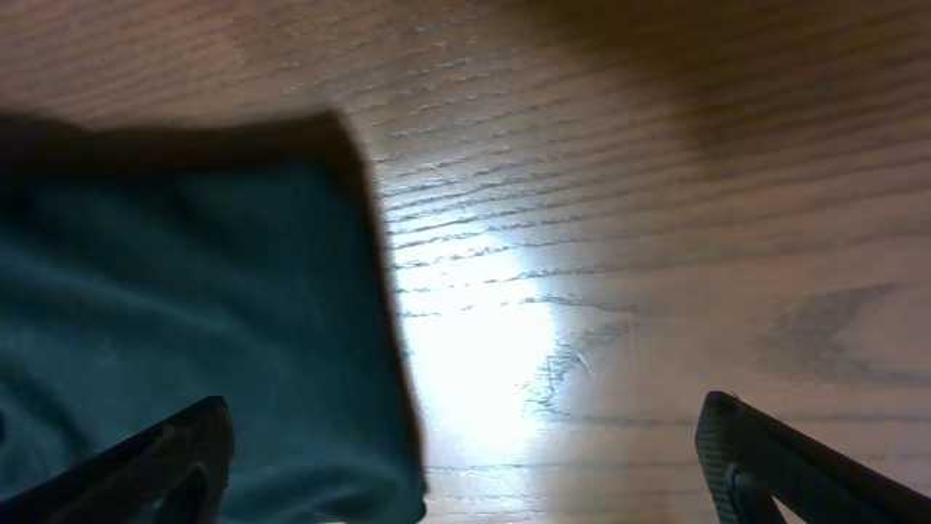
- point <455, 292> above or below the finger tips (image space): above
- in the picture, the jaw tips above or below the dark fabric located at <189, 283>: below
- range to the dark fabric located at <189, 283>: 15.7cm
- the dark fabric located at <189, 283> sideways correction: left: 9.1cm
